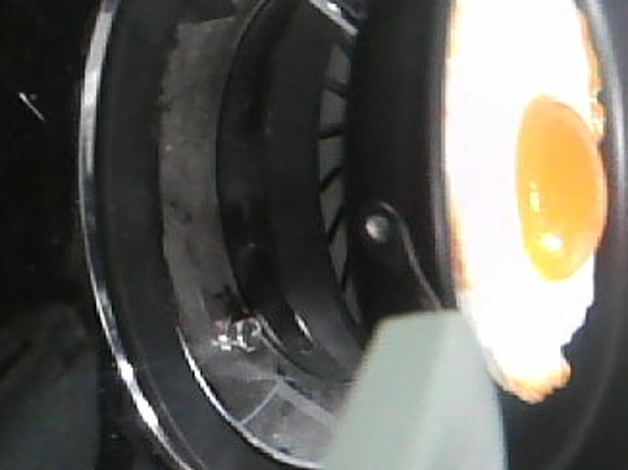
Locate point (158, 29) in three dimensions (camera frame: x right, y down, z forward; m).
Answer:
(-0.033, -0.044, 0.203)

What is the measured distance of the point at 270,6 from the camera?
0.22 meters

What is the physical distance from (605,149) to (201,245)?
0.435 feet

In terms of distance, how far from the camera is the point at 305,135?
20.8 centimetres

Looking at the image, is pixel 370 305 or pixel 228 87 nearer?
pixel 370 305

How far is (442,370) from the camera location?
0.325 feet

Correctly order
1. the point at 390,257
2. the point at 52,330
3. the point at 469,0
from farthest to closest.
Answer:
the point at 469,0 → the point at 390,257 → the point at 52,330

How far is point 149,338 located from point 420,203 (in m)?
0.08

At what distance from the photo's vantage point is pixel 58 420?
97mm

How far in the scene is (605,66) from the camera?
27.2cm

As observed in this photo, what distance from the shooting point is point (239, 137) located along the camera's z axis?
8.48 inches

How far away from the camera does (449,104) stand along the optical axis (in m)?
0.18

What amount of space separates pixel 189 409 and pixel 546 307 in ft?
0.28

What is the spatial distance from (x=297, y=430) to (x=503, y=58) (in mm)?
106

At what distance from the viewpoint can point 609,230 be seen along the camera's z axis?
0.28m

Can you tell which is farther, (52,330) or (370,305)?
(370,305)

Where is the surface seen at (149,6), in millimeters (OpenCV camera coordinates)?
(-35, -48, 202)

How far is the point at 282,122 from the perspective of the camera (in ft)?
0.69

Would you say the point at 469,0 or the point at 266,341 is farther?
the point at 266,341

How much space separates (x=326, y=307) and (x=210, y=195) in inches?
1.42

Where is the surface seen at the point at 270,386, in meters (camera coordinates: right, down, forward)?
(-0.010, 0.036, 0.233)

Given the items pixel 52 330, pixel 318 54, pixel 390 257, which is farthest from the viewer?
pixel 318 54

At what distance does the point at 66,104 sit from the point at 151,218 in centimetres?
2.9
